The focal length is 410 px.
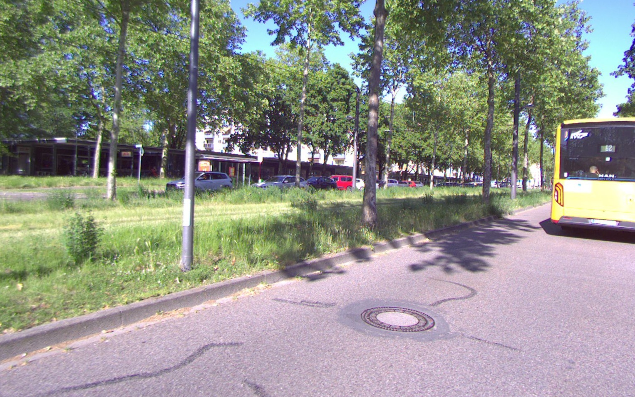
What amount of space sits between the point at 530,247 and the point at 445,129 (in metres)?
54.8

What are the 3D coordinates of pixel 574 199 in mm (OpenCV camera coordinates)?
(7026, 21, 11155)

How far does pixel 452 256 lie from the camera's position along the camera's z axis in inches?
307

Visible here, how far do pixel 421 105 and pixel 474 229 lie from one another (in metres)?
36.8

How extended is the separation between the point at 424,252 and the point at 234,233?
12.4ft

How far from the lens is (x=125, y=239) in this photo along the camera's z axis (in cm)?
699

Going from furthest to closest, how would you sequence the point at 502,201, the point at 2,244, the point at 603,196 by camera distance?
1. the point at 502,201
2. the point at 603,196
3. the point at 2,244

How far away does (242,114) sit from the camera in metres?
37.6

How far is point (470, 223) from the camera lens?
13668mm

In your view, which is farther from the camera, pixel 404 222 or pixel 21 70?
pixel 21 70

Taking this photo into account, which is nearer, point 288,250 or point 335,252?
point 288,250

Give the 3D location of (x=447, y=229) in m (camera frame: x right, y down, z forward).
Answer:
(3.81, 0.86, 11.93)

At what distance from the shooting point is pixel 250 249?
6.62 meters

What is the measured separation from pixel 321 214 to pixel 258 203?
6.00 m

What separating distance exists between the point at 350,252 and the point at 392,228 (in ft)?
8.97

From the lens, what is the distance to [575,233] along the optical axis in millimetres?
11929

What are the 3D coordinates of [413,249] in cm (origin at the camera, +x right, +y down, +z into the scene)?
(198, 100, 844)

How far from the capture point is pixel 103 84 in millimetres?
30159

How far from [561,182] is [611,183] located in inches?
45.4

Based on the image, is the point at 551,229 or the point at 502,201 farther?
the point at 502,201

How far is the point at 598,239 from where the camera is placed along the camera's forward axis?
1088 centimetres

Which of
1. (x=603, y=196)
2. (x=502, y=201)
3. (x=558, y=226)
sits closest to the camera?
(x=603, y=196)

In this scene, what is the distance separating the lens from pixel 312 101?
4815cm
